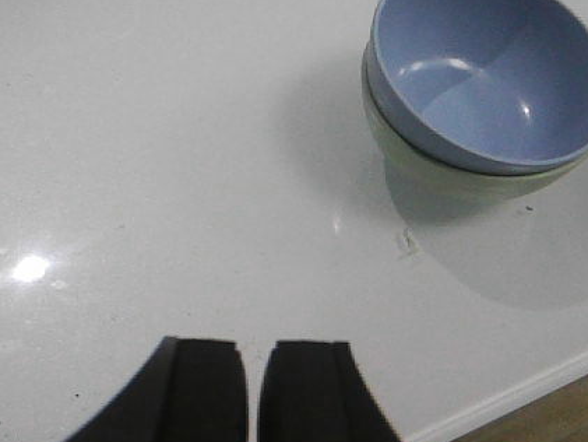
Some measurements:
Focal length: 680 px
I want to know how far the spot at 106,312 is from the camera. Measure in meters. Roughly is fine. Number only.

0.35

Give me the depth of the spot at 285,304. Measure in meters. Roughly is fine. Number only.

0.36

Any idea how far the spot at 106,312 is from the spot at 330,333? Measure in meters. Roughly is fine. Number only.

0.12

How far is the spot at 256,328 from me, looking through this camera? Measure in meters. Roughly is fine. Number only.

0.35

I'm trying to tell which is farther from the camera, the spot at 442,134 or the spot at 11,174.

spot at 11,174

